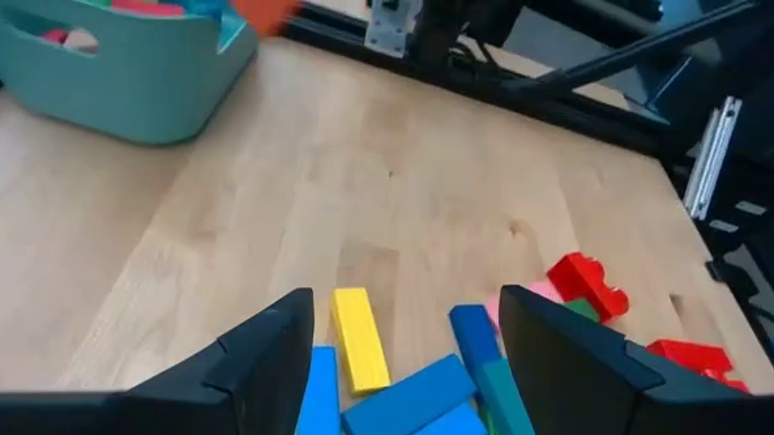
Suppose the yellow bar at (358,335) and the red block at (576,274) trade spots. Would the yellow bar then be the one farther right in the image? Answer: yes
To get the red block at (576,274) out of the picture by the shortest sideways route, do I slide it left or right? Answer: right
